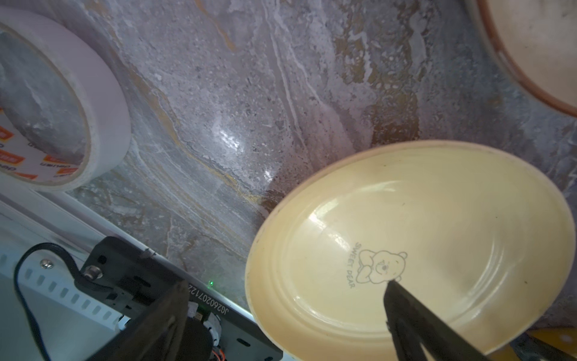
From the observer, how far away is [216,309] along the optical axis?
0.19 meters

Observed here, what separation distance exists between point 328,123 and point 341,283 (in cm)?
12.7

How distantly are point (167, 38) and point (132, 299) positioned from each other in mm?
191

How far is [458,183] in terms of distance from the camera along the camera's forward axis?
0.398 ft

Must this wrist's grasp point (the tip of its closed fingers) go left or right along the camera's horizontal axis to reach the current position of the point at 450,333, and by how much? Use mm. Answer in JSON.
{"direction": "right", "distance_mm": 51}

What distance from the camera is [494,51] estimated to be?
0.08 metres

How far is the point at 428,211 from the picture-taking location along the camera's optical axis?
136mm

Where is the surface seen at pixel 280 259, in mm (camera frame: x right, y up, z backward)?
(-4, -58, -152)

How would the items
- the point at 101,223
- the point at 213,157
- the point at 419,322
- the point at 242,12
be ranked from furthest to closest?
1. the point at 101,223
2. the point at 213,157
3. the point at 242,12
4. the point at 419,322

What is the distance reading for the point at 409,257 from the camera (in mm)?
156

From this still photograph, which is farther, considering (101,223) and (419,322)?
(101,223)

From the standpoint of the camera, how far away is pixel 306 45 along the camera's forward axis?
105 millimetres

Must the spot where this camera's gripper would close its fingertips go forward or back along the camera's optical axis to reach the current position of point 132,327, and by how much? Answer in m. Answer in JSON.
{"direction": "back", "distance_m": 0.027}

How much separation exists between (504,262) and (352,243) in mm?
107

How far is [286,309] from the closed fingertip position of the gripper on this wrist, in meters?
0.10

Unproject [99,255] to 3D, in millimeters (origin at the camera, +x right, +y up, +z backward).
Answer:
(-151, -59, -163)

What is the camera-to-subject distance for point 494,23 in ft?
0.24

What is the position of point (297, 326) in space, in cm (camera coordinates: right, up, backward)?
(1.0, -12.3, -17.8)

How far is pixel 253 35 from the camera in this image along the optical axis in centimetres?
10.5

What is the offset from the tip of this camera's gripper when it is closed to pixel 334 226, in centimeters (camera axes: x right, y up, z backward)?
(3.4, 1.8, -4.9)

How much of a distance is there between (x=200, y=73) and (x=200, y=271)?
0.485 feet

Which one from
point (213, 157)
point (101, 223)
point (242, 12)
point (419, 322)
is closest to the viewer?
point (419, 322)

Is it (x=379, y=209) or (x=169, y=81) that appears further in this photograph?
(x=379, y=209)

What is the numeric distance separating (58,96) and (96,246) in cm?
10.6

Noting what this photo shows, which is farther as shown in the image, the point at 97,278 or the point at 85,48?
the point at 97,278

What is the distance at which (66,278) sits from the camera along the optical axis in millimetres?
158

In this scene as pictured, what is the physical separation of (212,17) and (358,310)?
229mm
